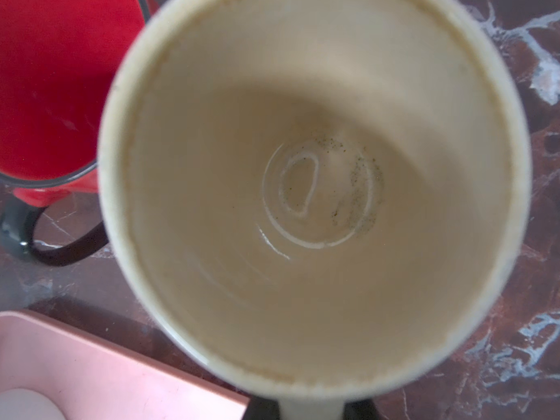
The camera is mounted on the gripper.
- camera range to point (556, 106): 15 cm
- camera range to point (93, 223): 20 cm
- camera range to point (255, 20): 6 cm
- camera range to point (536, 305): 15 cm
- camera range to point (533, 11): 15 cm
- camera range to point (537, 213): 15 cm
